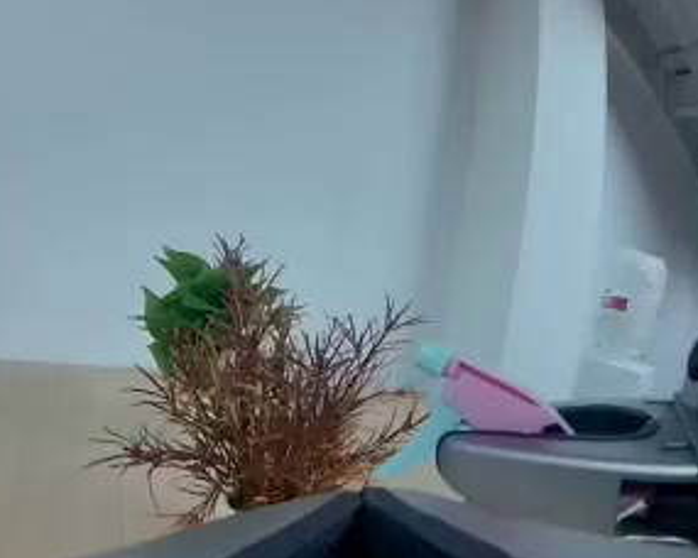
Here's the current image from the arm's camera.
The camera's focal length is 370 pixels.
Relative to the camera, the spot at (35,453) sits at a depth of 42.3 cm.
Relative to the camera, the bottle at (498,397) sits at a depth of 14.8 cm.
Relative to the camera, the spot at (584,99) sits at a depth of 115.4 cm.
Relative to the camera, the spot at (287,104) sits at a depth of 91.8 cm.
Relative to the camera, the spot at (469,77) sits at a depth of 116.0 cm.
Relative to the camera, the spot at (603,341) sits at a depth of 163.7 cm.
